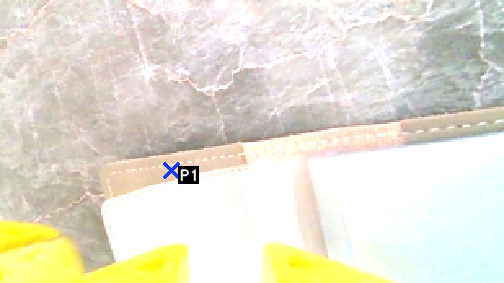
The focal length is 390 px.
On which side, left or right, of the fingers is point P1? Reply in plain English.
Left, no doubt.
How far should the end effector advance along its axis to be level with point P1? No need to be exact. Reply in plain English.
Roughly 0.05 meters.
